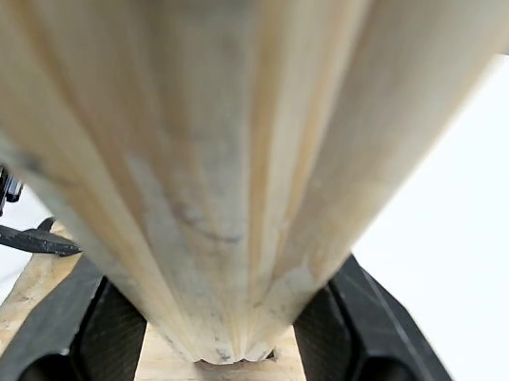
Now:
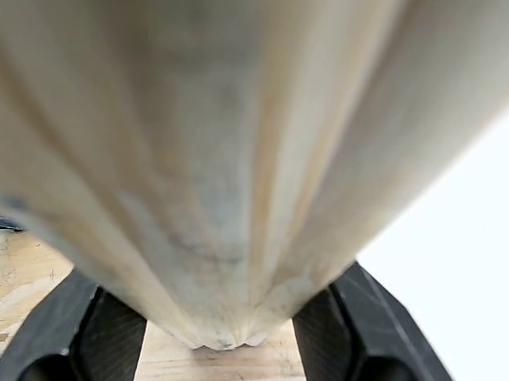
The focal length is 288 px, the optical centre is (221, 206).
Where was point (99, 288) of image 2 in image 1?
on the gripper
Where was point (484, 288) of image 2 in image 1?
[495, 296]
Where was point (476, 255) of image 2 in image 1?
[485, 268]
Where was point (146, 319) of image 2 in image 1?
on the gripper
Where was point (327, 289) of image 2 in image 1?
on the gripper
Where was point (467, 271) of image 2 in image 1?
[479, 282]
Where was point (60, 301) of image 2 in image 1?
on the gripper
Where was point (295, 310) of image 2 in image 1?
on the gripper
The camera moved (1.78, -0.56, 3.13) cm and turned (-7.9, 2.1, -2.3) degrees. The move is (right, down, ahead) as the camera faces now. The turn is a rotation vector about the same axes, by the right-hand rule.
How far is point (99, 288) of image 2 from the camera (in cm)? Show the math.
In image 1: it moves with the camera, so can't triangulate
Depth ~ 6.5 cm
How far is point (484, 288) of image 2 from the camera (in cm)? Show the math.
In image 1: (495, 296)
Lens distortion: small
With the camera's turn undone = (495, 296) rotated by (7.9, -2.1, 2.3) degrees = (464, 262)
Disparity in y = 262 - 288 = -26 px
Pixels from centre = 262 - 206 = 56 px
Depth = (focal length * move down - pixels from centre * move ahead) / disparity = (288 * (-0.56) - 56 * 3.13) / (-26) = (-161.28 - 175.28) / (-26) = -336.56 / (-26) = 12.9 cm
